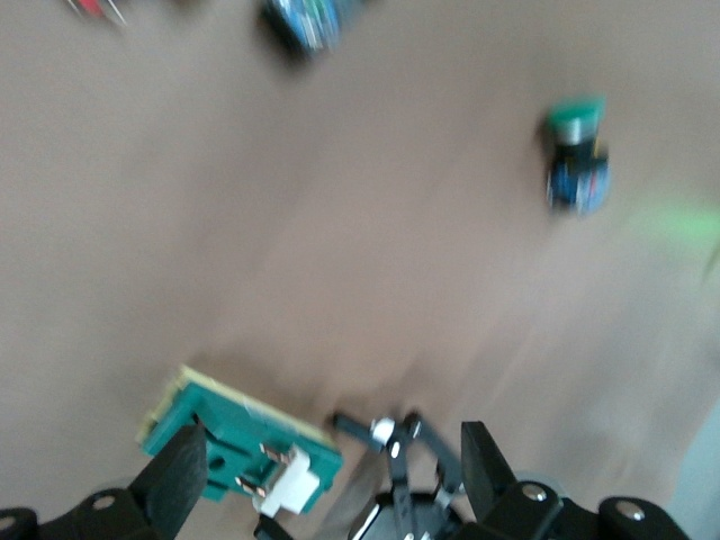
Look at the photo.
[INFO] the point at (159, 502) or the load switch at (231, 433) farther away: load switch at (231, 433)
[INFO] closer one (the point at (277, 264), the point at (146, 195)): point at (146, 195)
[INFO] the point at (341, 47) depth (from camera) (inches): 10
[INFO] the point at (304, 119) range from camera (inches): 10
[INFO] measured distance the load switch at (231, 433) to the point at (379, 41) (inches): 9
